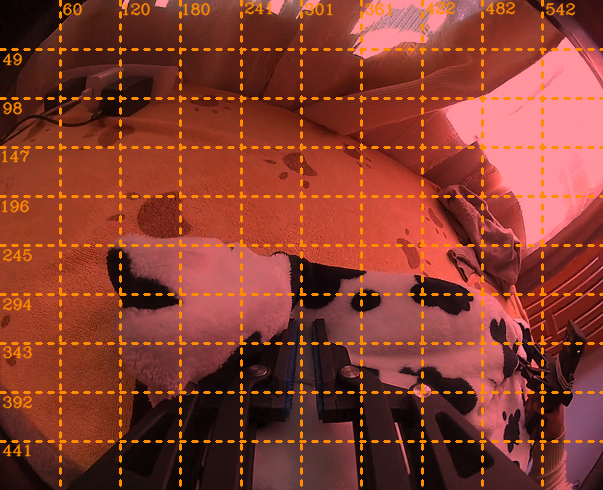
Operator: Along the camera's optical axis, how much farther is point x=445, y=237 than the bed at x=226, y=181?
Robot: Around 16.2 cm.
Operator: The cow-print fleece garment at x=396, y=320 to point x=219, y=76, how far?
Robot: Around 39.8 cm.
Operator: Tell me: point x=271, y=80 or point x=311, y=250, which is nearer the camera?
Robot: Point x=311, y=250.
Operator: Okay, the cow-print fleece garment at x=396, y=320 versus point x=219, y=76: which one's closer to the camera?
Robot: The cow-print fleece garment at x=396, y=320.
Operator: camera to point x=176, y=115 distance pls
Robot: Around 19.8 cm.
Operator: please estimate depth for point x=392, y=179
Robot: Around 34.5 cm.
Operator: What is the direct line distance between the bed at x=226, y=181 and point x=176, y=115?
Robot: Around 13.5 cm.
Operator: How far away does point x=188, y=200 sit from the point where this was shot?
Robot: Around 15.2 cm.
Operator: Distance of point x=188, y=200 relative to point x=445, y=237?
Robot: Around 37.8 cm.
